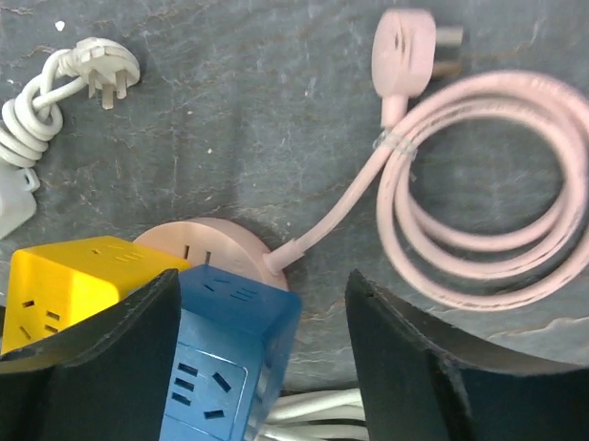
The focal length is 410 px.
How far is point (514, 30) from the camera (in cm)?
18.6
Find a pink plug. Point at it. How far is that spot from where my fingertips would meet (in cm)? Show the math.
Where the fingertips would meet: at (263, 277), depth ≈ 15.0 cm
Pink plug: at (408, 37), depth ≈ 17.1 cm
Forward = object depth - fingertip depth = 17.1 - 15.0 = 2.1 cm
Right of the fingertips ≈ 6.0 cm
Down from the fingertips ≈ -9.7 cm
Straight-line distance = sqrt(forward^2 + right^2 + down^2) = sqrt(2.1^2 + 6.0^2 + (-9.7)^2) = 11.6 cm
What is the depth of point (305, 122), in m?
0.221
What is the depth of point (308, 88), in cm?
21.9
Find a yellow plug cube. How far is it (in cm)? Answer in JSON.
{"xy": [74, 277], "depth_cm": 16.8}
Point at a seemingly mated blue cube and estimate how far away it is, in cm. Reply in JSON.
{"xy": [240, 312], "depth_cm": 15.8}
